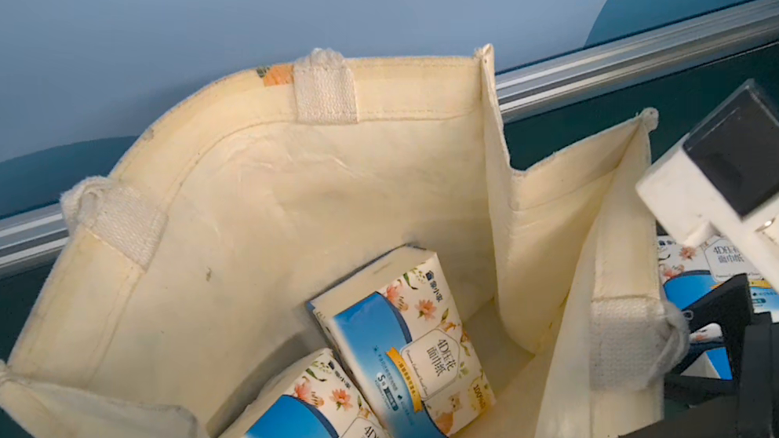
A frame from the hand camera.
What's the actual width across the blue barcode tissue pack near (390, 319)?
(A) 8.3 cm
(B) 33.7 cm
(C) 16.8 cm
(A)
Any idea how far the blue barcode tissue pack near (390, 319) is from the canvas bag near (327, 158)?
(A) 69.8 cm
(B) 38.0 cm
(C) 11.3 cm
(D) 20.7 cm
(C)
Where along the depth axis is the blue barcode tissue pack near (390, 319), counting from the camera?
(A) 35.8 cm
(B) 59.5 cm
(A)
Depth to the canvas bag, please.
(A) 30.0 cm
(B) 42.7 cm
(A)
